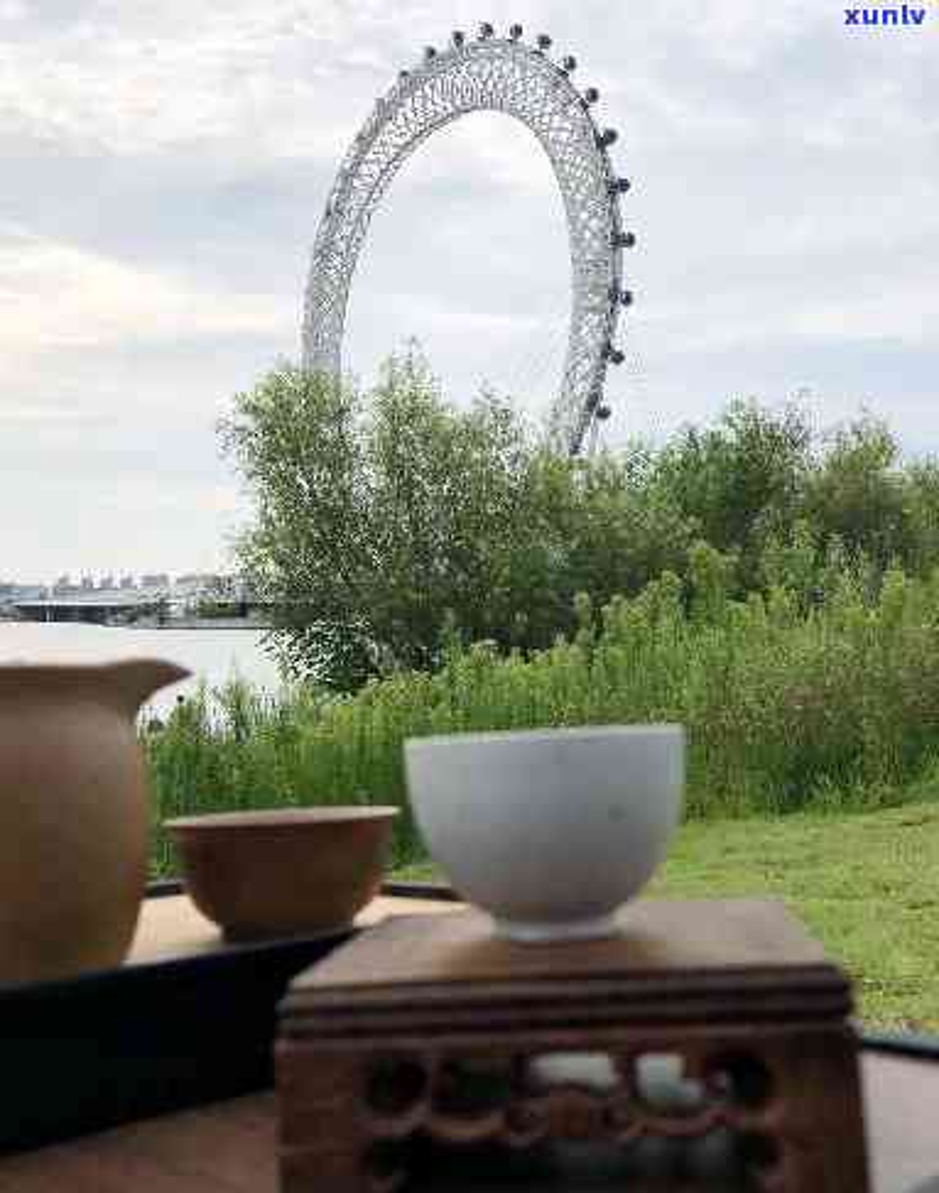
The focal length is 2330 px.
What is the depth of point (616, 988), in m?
0.55
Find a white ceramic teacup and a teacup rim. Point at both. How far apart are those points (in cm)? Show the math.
White ceramic teacup: pixel (550, 819), depth: about 58.1 cm
Teacup rim: pixel (547, 736), depth: about 58.0 cm
Offset across the image: about 2.1 cm
Depth offset = 58.1 - 58.0 = 0.1 cm
Total distance = sqrt(offset across the image^2 + depth offset^2) = sqrt(2.1^2 + 0.1^2) = 2.1 cm
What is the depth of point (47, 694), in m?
0.66
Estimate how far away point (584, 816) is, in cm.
58.3
